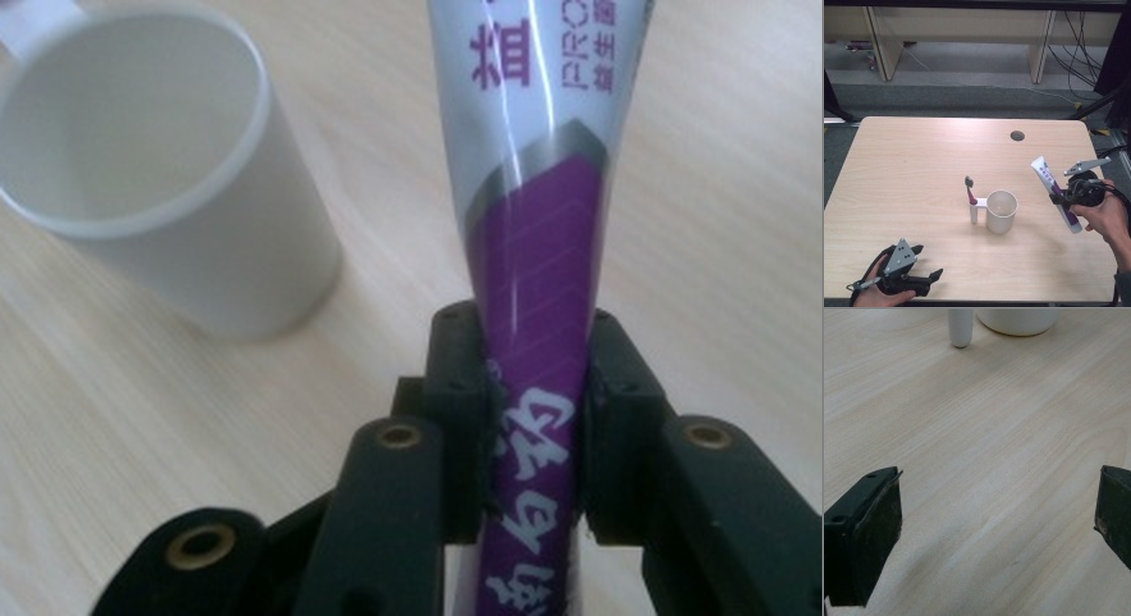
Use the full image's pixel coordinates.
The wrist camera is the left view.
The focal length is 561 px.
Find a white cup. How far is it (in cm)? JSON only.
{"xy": [145, 167], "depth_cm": 19.4}
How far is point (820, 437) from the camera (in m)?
0.208
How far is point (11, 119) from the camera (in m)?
0.157
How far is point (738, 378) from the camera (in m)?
0.217
